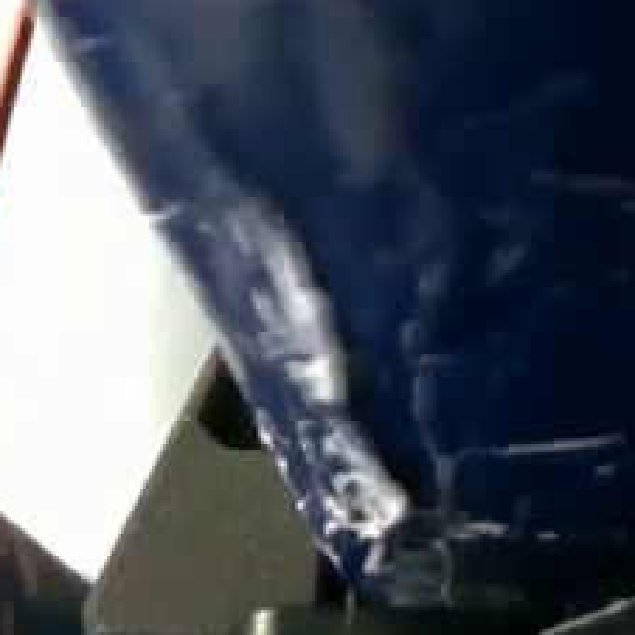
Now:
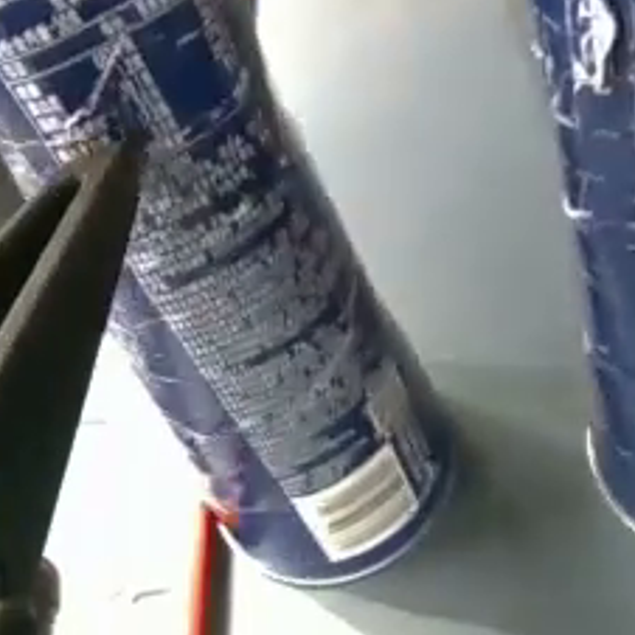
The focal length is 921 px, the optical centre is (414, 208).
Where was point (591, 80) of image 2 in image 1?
moved
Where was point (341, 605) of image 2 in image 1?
out of view
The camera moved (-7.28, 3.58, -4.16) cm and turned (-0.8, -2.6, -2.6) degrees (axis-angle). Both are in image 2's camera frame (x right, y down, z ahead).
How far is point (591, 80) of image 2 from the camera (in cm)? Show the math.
Same point in image 1: it moved, so can't triangulate
Estimated depth ≈ 13.0 cm
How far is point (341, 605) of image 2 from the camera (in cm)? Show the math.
Same point in image 1: out of view, so can't triangulate
Estimated depth ≈ 24.2 cm
